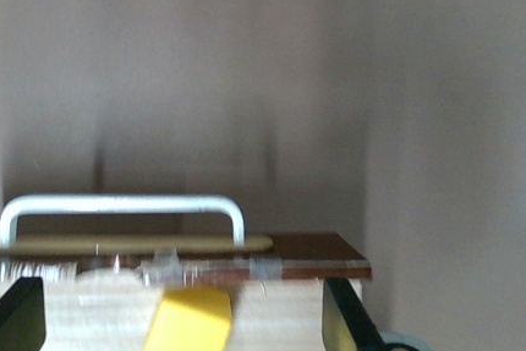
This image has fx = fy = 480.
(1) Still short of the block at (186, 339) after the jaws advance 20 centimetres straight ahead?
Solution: No
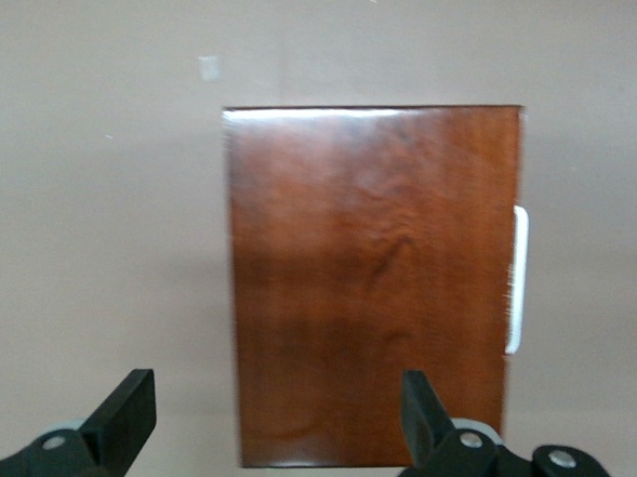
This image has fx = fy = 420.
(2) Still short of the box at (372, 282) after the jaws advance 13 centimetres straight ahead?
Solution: Yes
